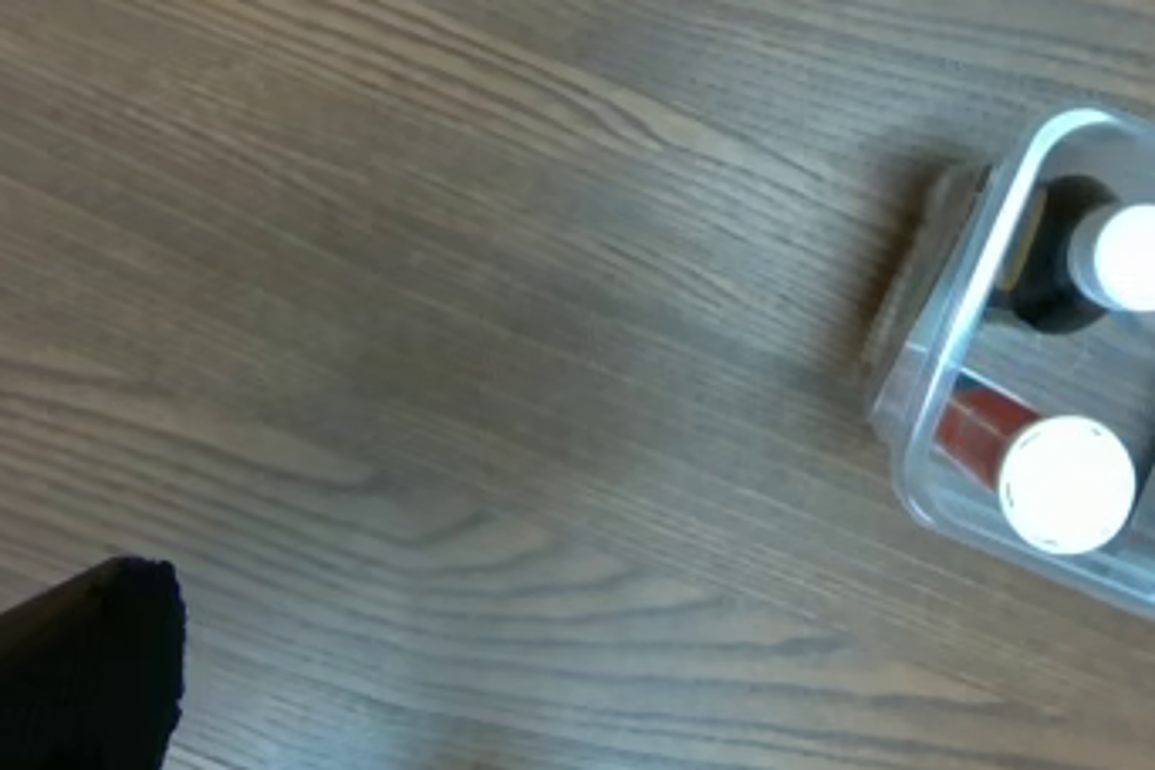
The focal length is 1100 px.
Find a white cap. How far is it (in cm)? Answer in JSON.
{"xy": [1068, 481], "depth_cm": 27.2}
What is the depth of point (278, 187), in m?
0.389
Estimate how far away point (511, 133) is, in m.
0.396
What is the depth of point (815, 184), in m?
0.407
